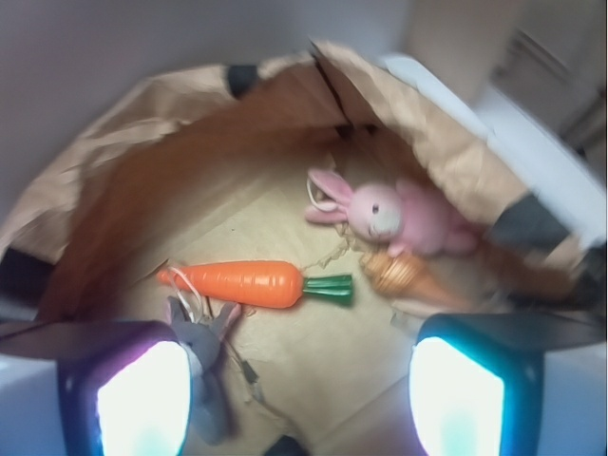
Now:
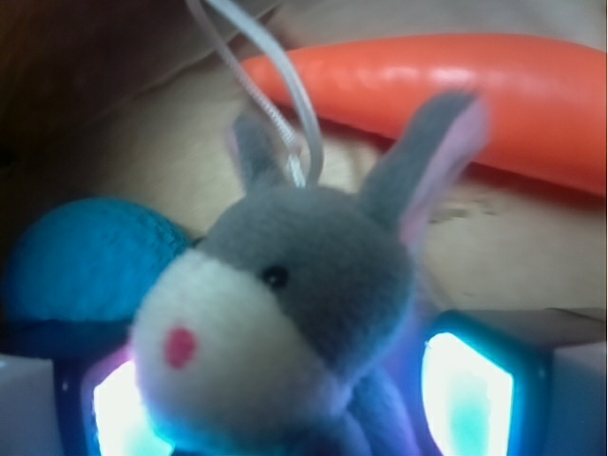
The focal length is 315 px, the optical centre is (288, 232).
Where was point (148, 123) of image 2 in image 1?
[131, 297]
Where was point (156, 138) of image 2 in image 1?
[135, 302]
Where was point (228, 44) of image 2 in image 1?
[158, 264]
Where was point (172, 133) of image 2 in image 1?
[140, 300]
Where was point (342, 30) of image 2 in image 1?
[196, 257]
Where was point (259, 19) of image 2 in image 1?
[168, 254]
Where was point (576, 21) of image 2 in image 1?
[280, 239]
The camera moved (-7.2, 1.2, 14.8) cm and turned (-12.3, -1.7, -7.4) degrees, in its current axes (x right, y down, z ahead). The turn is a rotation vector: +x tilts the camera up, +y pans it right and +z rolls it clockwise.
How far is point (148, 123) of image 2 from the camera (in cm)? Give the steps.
In image 1: (131, 297)
Lens distortion: small
Without the rotation = (131, 297) rotated by (12.3, 1.7, 7.4) degrees = (142, 209)
Shift in y = 209 - 123 = 86 px
Pixels from centre = 209 - 232 = -23 px
Depth = (focal length × move down - pixels from centre × move ahead) / shift = (315 × 1.2 - (-23) × 14.8) / 86 = (378 - (-340.4)) / 86 = 718.4 / 86 = 8.4 cm
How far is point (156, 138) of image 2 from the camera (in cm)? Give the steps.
In image 1: (135, 302)
Lens distortion: small
Without the rotation = (135, 302) rotated by (12.3, 1.7, 7.4) degrees = (146, 214)
Shift in y = 214 - 138 = 76 px
Pixels from centre = 214 - 232 = -18 px
Depth = (focal length × move down - pixels from centre × move ahead) / shift = (315 × 1.2 - (-18) × 14.8) / 76 = (378 - (-266.4)) / 76 = 644.4 / 76 = 8.5 cm
